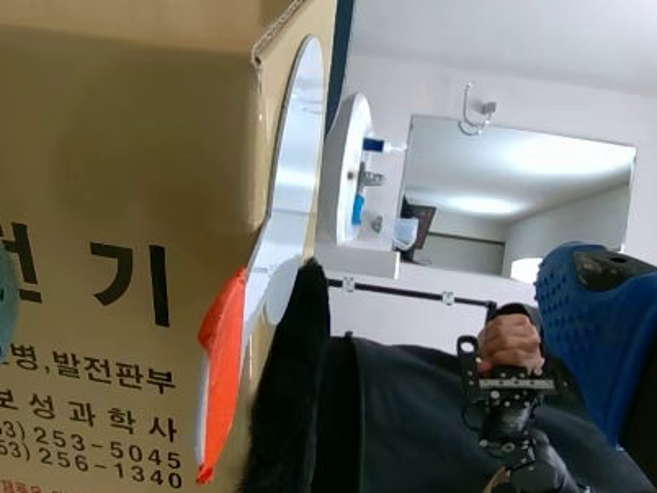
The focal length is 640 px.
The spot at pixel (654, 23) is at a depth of 76.3 inches.
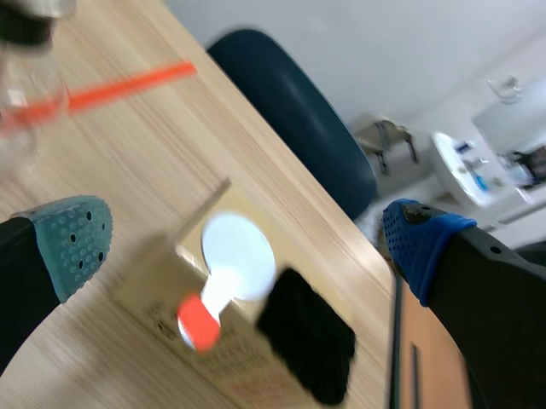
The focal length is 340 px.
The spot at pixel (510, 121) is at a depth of 87.6 inches.
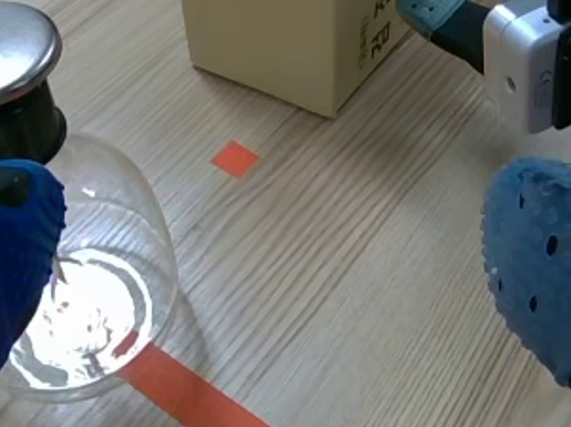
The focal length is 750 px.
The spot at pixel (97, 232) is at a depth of 10.4 inches.
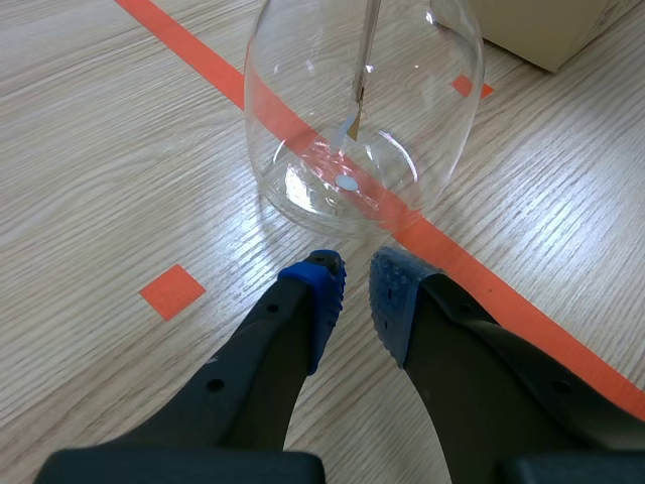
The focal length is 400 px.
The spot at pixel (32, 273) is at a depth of 6.7 inches.
